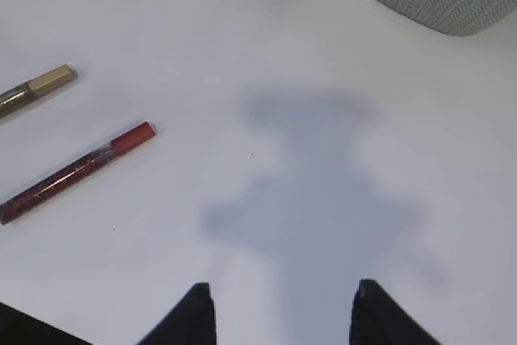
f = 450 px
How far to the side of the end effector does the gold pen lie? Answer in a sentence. My estimate is 19.6 cm left.
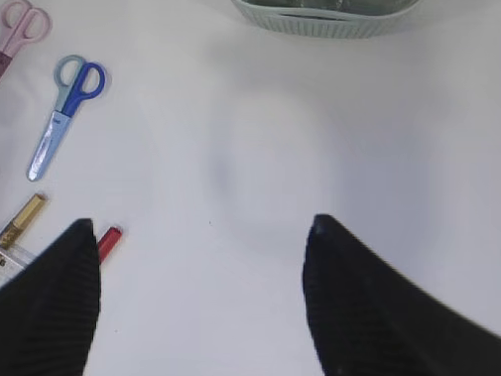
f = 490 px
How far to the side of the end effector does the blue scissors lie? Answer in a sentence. My estimate is 11.0 cm left.
